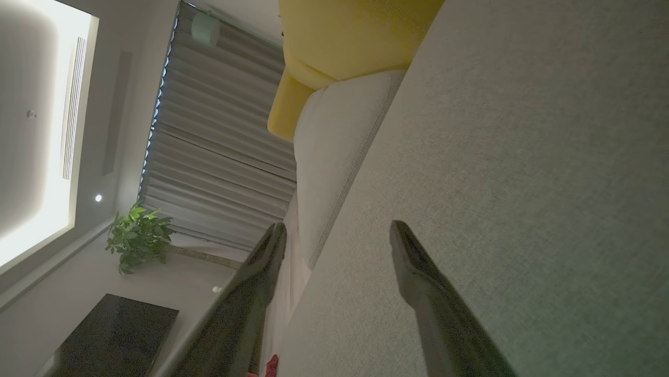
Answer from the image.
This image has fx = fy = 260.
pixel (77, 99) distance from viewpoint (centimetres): 229.0
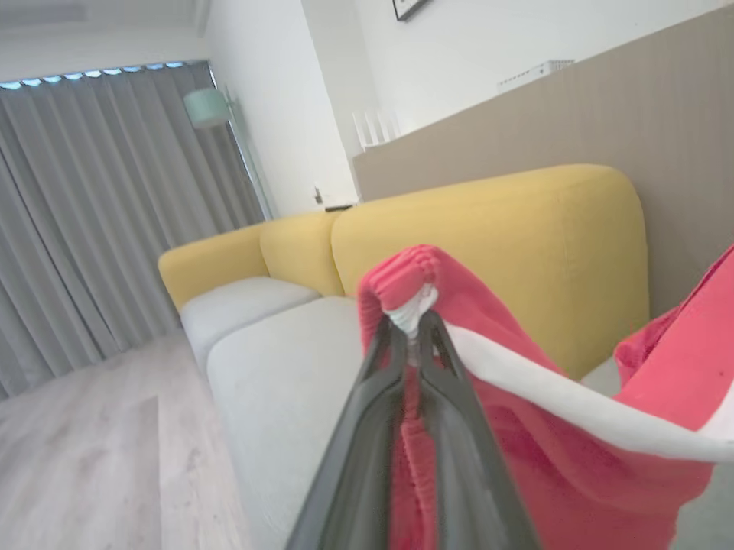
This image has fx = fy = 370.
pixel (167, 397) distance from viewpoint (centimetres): 193.7
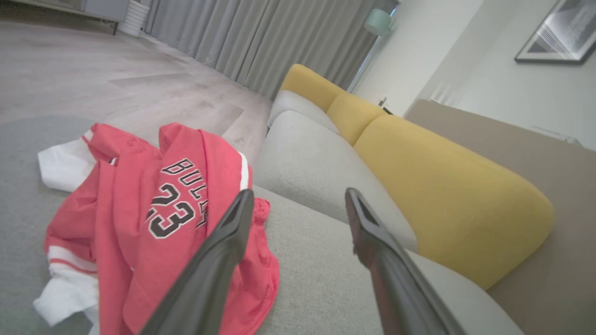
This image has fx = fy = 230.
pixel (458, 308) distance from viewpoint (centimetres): 41.1
